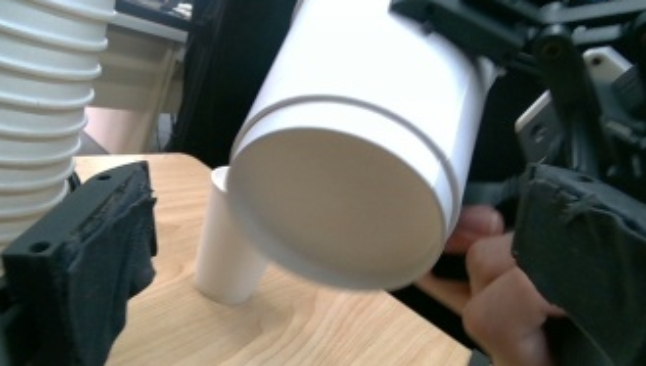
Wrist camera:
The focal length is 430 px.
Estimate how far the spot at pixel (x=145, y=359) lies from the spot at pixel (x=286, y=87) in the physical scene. I'd say 27.1 cm.
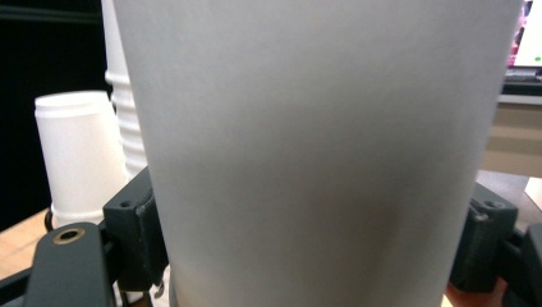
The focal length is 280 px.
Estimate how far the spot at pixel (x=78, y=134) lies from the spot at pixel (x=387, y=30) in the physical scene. I'd say 28.9 cm.
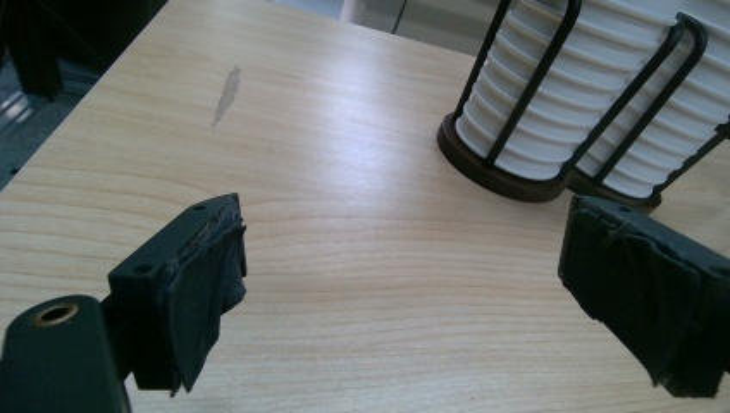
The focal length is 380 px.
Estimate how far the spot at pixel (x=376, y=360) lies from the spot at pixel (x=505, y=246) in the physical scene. I'd say 11.6 cm.
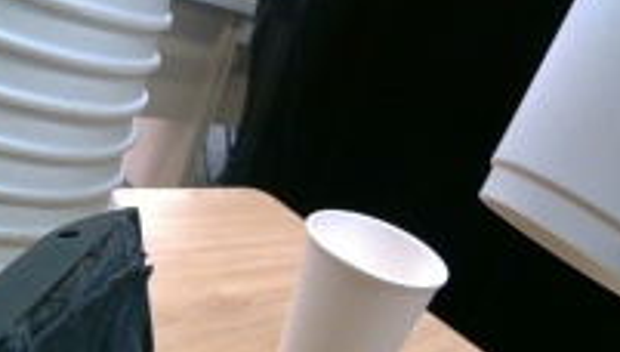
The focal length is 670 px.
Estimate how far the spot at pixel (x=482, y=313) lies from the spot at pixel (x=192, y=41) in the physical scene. I'd say 117.6 cm.
